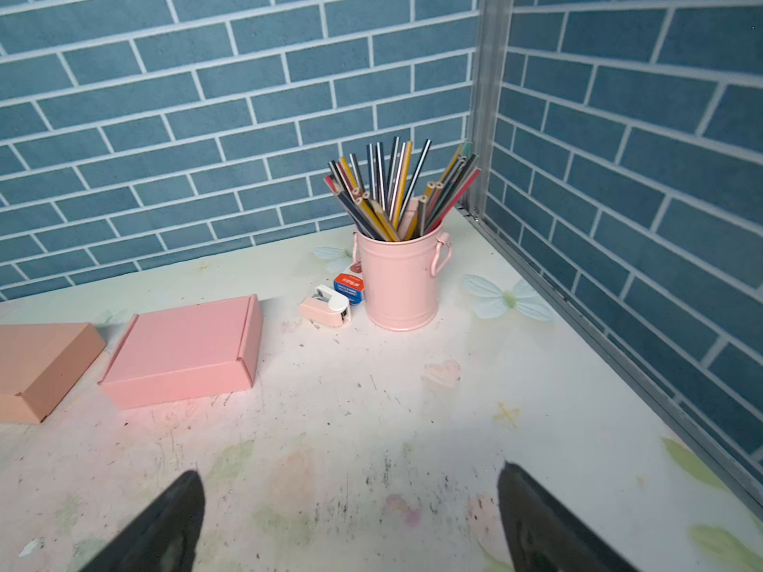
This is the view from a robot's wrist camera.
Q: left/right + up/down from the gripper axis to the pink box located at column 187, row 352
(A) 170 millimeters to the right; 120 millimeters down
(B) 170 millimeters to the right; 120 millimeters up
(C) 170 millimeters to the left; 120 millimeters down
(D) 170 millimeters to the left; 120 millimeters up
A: C
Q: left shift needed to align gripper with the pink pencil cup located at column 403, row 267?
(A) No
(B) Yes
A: A
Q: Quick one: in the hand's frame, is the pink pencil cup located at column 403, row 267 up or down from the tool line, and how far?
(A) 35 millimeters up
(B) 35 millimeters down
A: B
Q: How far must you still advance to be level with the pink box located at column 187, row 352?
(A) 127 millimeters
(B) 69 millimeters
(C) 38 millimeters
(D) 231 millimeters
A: D
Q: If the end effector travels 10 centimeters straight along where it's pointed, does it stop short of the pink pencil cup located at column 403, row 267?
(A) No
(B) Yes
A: B
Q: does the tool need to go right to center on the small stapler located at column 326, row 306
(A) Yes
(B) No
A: B
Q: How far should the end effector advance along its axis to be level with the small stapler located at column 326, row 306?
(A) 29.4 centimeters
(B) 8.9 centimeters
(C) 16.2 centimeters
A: A
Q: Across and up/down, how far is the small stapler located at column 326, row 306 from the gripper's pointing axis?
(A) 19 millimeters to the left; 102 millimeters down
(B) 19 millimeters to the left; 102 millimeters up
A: A
